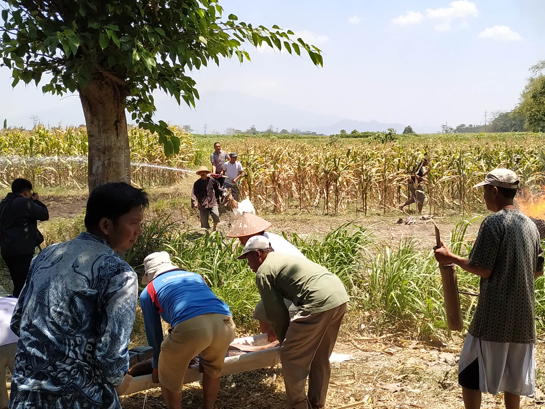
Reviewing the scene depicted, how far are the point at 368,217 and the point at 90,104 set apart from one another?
9.34 meters

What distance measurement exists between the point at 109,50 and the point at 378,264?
3.87 m

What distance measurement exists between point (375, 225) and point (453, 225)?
194cm

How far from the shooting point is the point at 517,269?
3.35 metres

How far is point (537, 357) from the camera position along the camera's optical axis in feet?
16.5

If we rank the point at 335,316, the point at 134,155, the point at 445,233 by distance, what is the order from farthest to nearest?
the point at 134,155 → the point at 445,233 → the point at 335,316

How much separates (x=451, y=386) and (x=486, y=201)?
1.91 meters

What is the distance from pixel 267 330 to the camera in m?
4.94

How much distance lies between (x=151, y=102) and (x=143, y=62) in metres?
0.91

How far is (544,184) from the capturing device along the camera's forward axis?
15.2m

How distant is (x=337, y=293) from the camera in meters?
4.00

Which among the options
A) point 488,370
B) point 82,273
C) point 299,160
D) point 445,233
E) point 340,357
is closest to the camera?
point 82,273

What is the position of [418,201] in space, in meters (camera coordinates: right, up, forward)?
(3.85, 0.09, 14.00)

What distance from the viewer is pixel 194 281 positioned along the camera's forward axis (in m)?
3.84

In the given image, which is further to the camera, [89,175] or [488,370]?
[89,175]

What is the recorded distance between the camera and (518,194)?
13691 mm

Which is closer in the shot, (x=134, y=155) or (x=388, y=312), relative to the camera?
(x=388, y=312)

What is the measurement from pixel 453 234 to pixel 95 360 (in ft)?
17.7

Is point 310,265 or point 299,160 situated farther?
point 299,160

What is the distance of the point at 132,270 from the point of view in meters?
2.13

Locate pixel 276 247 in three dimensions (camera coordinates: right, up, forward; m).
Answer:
(0.04, -0.37, 4.64)

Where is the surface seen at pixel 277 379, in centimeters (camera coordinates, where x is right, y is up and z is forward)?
(5, -160, 496)

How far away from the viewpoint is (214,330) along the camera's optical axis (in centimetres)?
360
